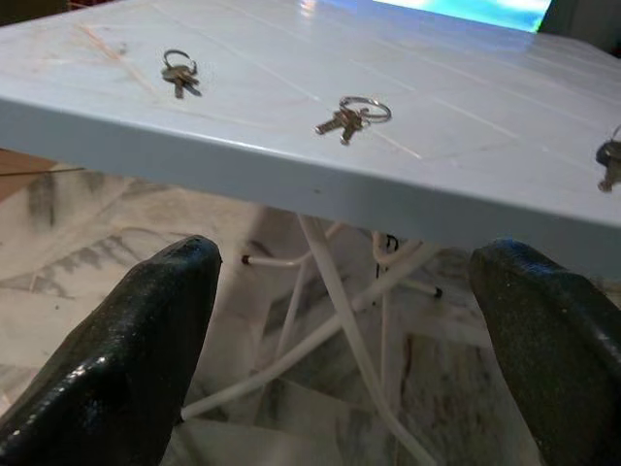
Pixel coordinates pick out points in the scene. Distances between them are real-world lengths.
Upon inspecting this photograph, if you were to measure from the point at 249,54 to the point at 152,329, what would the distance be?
0.377m

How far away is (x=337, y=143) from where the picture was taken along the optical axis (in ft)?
0.848

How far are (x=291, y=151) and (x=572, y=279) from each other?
19.0cm

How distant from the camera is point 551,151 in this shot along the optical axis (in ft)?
0.967

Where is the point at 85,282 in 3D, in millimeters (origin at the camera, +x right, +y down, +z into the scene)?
(-616, 143, 1070)

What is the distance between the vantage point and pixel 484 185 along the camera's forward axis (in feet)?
0.784

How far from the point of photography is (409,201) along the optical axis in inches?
9.61

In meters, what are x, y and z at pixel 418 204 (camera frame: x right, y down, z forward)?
(0.068, -0.016, 0.244)

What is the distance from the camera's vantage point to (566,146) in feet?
1.008

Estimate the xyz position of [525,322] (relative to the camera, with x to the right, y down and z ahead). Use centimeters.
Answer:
(4.3, 1.8, 7.7)

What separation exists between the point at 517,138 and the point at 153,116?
0.271 m

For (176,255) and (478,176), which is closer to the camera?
(176,255)

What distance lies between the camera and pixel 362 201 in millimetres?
250

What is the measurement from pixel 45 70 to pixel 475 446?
1.007m

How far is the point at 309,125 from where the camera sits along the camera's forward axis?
0.274 metres

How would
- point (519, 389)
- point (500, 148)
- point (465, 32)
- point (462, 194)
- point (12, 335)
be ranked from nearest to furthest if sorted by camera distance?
point (519, 389)
point (462, 194)
point (500, 148)
point (465, 32)
point (12, 335)

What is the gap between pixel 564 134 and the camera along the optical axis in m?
0.329

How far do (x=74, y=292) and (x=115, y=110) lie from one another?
960mm

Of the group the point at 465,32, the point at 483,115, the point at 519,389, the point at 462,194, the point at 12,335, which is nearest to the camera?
the point at 519,389

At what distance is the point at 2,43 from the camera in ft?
1.052

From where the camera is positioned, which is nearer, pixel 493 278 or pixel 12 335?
pixel 493 278

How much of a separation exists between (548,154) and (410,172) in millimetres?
127

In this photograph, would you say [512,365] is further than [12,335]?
No
